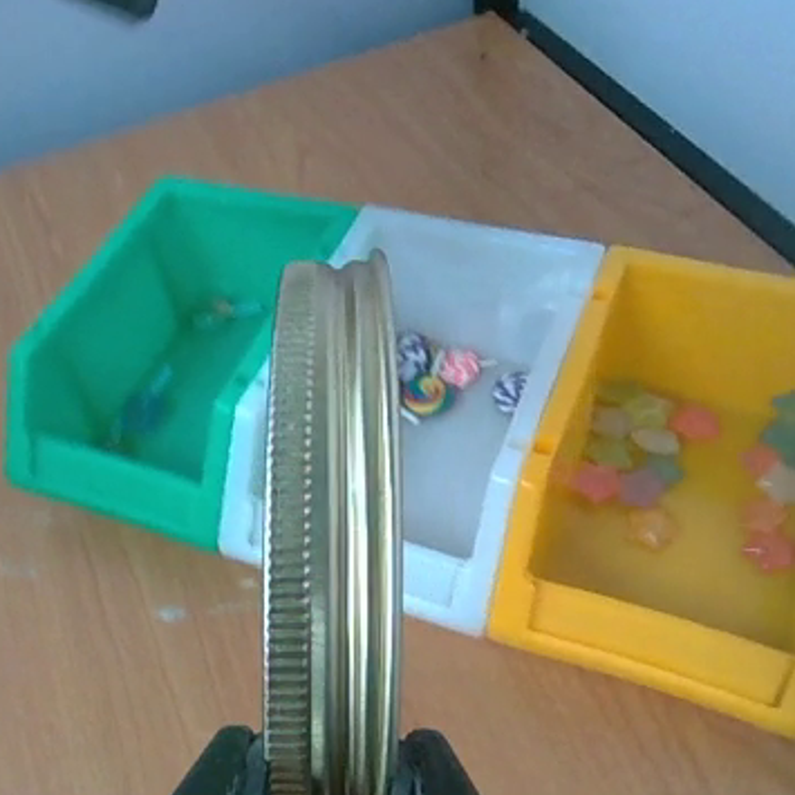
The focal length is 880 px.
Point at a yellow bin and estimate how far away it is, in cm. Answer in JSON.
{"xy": [641, 325], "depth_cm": 40.6}
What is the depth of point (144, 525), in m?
0.400
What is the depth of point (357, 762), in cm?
8.0
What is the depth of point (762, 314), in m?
0.378
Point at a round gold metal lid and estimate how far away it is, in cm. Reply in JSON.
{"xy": [332, 449], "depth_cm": 8.3}
